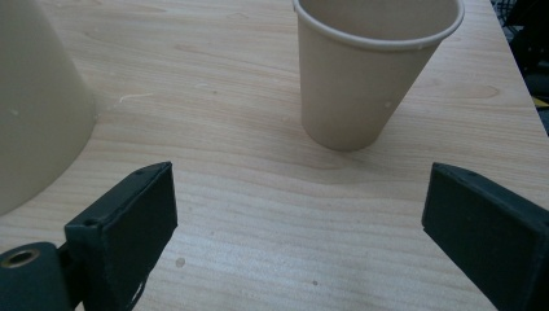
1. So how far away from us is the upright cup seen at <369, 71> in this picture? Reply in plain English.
The camera's distance to the upright cup seen at <369, 71> comes out to 11.8 cm.
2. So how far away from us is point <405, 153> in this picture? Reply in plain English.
The camera's distance to point <405, 153> comes out to 17.6 cm.
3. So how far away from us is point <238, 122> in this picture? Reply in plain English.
The camera's distance to point <238, 122> comes out to 19.2 cm.
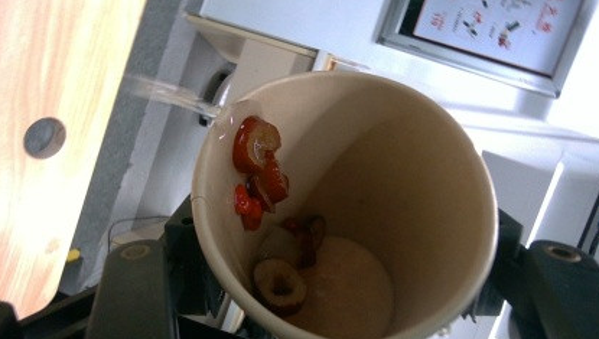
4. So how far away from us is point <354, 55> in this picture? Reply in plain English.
The camera's distance to point <354, 55> comes out to 143.3 cm.
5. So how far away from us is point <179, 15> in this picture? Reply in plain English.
The camera's distance to point <179, 15> comes out to 144.3 cm.
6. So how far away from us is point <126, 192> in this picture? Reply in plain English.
The camera's distance to point <126, 192> comes out to 150.7 cm.
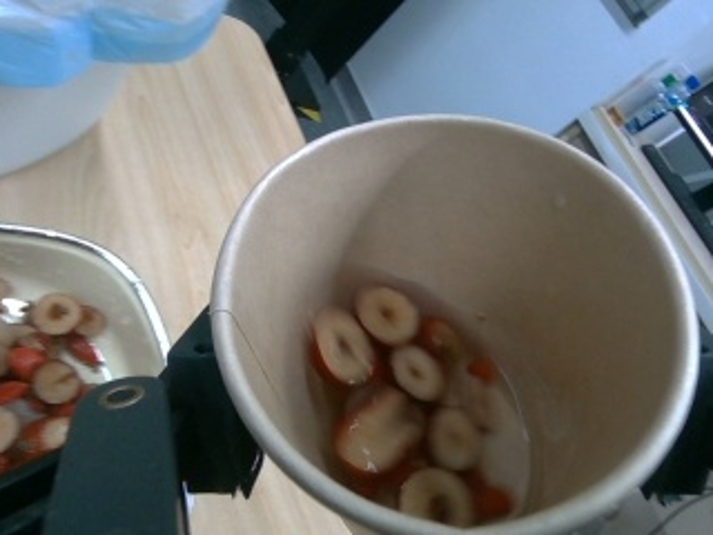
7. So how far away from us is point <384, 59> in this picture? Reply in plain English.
The camera's distance to point <384, 59> comes out to 175.8 cm.
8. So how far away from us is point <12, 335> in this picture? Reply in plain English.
The camera's distance to point <12, 335> comes out to 18.3 cm.
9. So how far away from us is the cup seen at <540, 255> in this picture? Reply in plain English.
The camera's distance to the cup seen at <540, 255> comes out to 10.4 cm.
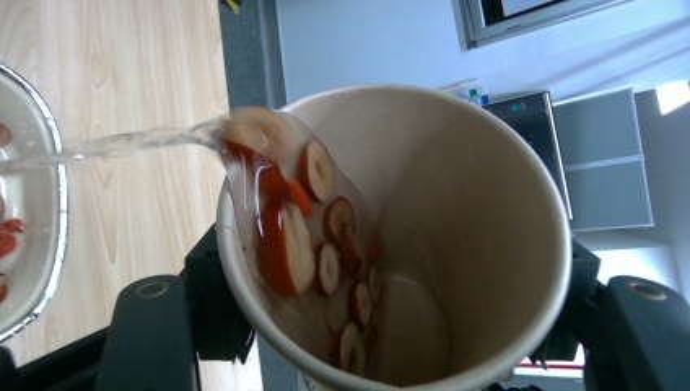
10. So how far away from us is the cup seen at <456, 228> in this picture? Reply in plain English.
The camera's distance to the cup seen at <456, 228> comes out to 11.2 cm.
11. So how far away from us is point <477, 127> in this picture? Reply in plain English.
The camera's distance to point <477, 127> comes out to 9.2 cm.
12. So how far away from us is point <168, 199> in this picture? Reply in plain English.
The camera's distance to point <168, 199> comes out to 39.8 cm.
